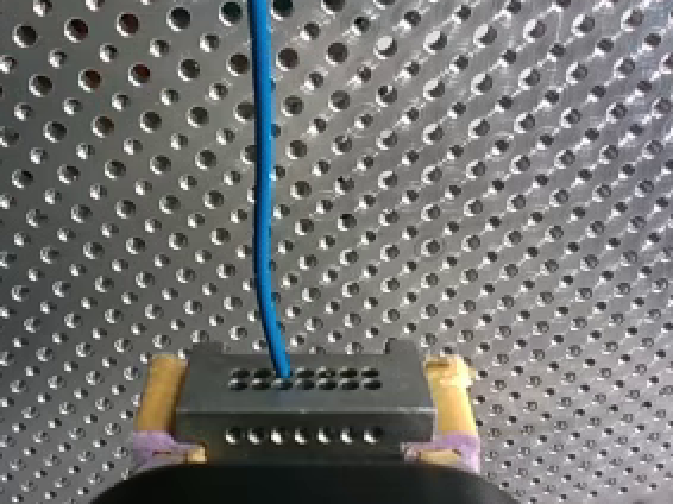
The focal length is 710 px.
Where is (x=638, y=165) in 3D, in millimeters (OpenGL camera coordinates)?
(138, 39, -339)

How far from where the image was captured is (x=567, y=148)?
1.080 feet

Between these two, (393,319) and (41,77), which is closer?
(41,77)

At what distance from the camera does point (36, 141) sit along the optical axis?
0.981 feet

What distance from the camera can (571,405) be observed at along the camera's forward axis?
0.42m

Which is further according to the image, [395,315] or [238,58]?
[395,315]

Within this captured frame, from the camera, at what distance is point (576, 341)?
39.7 cm

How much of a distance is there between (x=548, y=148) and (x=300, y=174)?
0.11 m

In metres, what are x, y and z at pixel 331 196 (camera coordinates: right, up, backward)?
(-0.002, 0.026, -0.329)

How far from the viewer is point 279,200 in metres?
0.33

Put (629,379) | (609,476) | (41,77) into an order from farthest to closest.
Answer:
(609,476) > (629,379) > (41,77)

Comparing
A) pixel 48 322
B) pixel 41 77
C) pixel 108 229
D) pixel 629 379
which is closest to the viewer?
pixel 41 77

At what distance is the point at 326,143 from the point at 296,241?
2.03 inches

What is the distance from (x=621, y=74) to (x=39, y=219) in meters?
0.26

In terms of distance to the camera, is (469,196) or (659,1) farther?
(469,196)

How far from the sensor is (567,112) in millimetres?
322

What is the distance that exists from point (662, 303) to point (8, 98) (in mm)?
333

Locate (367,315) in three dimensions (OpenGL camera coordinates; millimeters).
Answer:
(16, -33, -370)

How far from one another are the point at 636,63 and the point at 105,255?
0.814 ft

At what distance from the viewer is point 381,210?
0.34 m

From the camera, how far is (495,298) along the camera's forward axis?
373 mm

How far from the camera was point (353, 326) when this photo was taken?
37.4 cm

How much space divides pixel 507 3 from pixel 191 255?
0.575 feet
